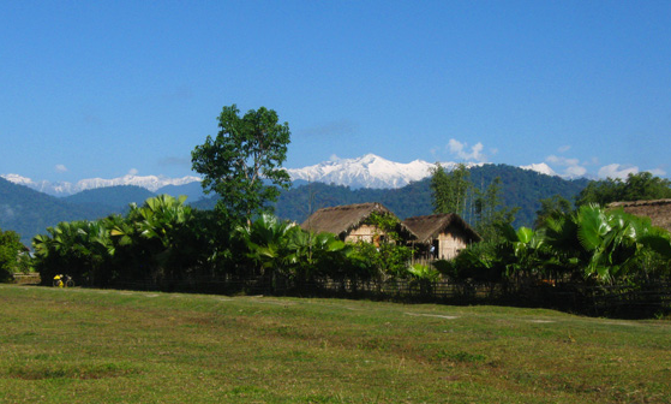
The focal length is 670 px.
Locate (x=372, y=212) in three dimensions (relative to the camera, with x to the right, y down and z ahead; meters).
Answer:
(2.12, 0.59, 37.96)

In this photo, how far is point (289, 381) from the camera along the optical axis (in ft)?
34.4

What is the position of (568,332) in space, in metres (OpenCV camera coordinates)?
(5.26, 2.95, 15.08)

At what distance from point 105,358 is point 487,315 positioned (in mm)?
11705

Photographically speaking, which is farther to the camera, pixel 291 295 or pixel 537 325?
pixel 291 295

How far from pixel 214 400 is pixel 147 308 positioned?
1725 cm

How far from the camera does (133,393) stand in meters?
9.41

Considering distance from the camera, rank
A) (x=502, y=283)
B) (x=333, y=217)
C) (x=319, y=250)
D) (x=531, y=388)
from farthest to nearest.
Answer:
(x=333, y=217)
(x=319, y=250)
(x=502, y=283)
(x=531, y=388)

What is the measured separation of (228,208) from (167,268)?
763 centimetres

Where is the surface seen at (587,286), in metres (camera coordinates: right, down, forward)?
(8.11, 2.72, 21.47)

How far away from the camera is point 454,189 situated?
7173cm

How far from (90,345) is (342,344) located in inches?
220

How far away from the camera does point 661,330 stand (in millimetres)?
15912

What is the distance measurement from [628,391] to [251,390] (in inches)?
214

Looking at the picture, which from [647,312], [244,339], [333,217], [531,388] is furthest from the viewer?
[333,217]

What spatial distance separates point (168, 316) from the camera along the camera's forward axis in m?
22.1

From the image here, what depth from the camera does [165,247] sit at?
3899cm

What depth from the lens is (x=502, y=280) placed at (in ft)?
80.1

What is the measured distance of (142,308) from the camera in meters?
25.2

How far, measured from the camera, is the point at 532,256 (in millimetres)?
23804

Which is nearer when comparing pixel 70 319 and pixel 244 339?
pixel 244 339

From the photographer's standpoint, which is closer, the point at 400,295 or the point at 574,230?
the point at 574,230

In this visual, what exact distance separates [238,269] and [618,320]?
787 inches
